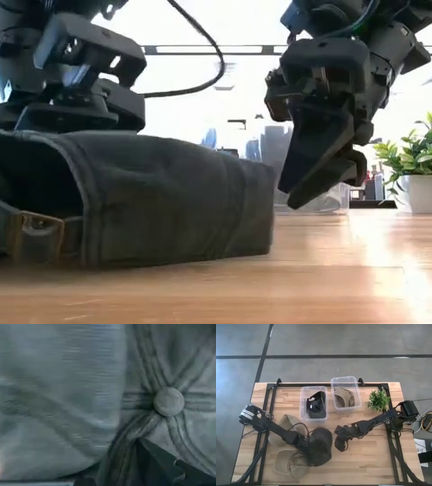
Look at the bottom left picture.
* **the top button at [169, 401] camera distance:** 10.6 centimetres
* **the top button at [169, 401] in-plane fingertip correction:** 2.8 centimetres right / 2.7 centimetres up
